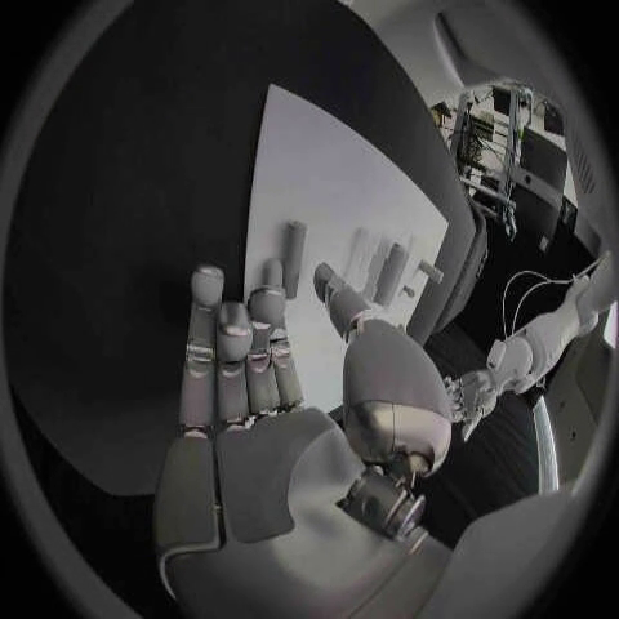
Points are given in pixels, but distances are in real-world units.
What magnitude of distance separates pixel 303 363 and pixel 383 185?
0.201 metres

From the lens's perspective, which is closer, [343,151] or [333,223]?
[343,151]

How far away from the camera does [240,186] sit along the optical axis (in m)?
0.104

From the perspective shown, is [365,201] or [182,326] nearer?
[182,326]

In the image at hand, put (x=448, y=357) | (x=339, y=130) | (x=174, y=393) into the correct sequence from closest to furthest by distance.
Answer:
1. (x=339, y=130)
2. (x=174, y=393)
3. (x=448, y=357)

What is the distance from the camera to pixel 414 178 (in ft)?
0.586

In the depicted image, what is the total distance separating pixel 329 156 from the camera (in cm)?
12.0

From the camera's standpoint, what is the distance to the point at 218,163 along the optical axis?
0.089 meters

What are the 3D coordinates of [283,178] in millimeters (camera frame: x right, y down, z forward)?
(-16, -76, 113)

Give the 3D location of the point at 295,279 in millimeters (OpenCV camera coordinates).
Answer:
(-7, -20, 143)

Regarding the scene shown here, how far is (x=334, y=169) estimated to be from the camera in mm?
127

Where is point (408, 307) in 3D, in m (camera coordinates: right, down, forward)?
(0.221, -0.003, 0.336)

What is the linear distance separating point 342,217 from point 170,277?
0.499 ft

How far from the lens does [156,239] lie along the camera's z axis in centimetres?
8.9

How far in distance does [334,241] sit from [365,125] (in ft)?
0.313

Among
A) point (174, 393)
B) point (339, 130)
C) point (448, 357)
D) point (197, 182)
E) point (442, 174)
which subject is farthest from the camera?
point (448, 357)

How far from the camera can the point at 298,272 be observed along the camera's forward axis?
14.2 cm

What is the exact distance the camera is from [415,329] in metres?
0.468

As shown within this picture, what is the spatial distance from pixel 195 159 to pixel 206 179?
0.014 m

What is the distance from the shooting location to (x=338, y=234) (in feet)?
0.531

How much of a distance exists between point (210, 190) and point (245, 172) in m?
0.025

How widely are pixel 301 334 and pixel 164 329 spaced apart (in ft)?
0.468

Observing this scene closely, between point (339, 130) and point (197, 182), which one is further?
point (339, 130)
